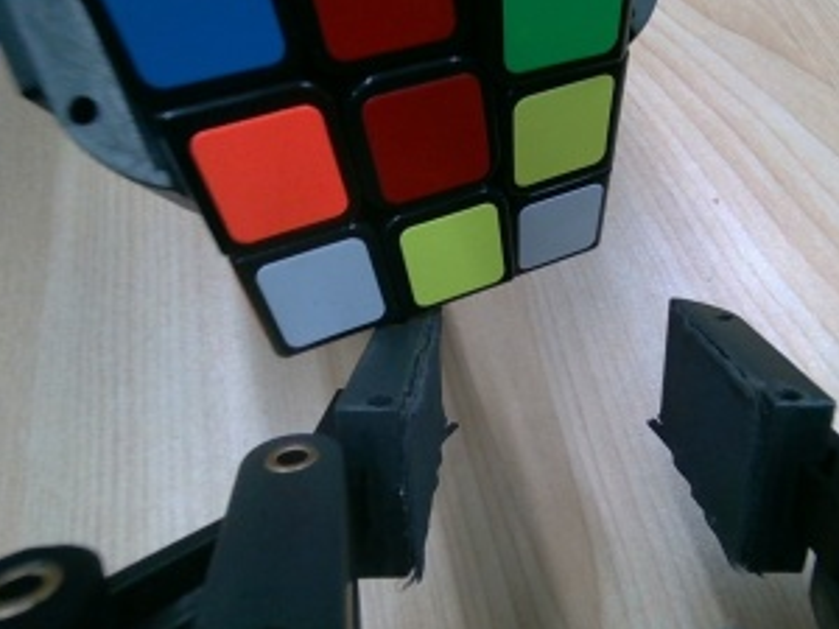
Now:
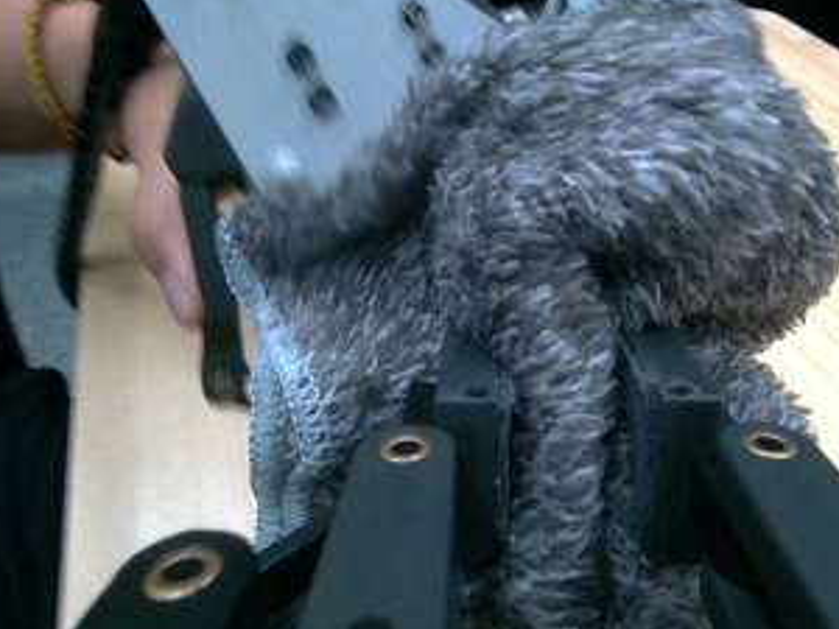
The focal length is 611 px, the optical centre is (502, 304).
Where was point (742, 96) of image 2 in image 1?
out of view
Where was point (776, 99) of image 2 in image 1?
out of view
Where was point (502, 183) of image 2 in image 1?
out of view
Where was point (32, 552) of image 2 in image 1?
out of view
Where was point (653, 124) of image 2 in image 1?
out of view
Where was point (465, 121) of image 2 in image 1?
out of view
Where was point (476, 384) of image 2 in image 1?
on the gripper
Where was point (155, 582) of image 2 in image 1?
on the gripper
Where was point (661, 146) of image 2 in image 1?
out of view
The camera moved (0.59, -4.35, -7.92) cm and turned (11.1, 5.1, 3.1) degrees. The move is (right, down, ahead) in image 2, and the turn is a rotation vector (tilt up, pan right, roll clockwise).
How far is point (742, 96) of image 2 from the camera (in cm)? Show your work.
Match in image 1: out of view, so can't triangulate
Depth: about 8.4 cm
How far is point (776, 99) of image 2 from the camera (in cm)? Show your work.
Match in image 1: out of view, so can't triangulate
Depth: about 8.4 cm
